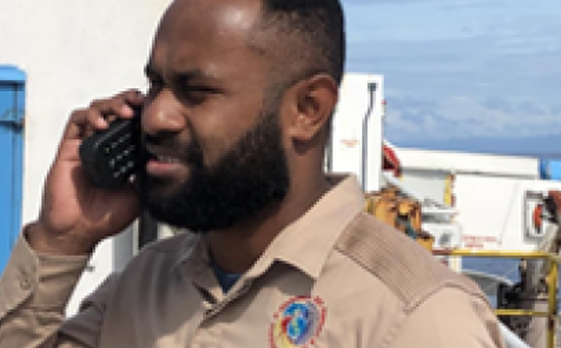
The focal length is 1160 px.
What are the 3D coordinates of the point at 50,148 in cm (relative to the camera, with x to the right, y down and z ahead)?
(-194, -22, 980)

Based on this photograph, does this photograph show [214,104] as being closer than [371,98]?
Yes

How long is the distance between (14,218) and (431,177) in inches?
408

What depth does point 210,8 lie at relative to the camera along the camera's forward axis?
2.01 meters

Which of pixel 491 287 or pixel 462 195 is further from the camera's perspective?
pixel 491 287

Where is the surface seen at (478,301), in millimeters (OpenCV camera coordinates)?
(325, 209, 1900)

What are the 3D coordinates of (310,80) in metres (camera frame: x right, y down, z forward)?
(0.05, -0.16, 2.02)

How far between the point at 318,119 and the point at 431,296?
395 millimetres

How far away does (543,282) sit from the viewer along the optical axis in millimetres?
16220

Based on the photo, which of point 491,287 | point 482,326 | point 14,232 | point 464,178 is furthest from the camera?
point 491,287

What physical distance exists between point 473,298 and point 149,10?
27.3ft

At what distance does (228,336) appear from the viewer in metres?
2.00

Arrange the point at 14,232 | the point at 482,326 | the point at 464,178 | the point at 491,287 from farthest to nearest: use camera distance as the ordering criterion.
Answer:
the point at 491,287, the point at 464,178, the point at 14,232, the point at 482,326

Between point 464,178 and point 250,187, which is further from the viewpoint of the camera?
point 464,178

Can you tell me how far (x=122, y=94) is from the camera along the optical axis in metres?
2.25

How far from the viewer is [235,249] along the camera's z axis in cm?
211

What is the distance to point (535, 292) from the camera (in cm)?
1602

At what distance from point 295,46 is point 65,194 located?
1.76ft

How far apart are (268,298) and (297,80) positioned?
0.38 metres

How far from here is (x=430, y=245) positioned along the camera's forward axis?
385 inches

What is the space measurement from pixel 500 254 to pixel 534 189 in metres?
6.99

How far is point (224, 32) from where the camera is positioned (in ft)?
6.52

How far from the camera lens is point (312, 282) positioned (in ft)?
6.37
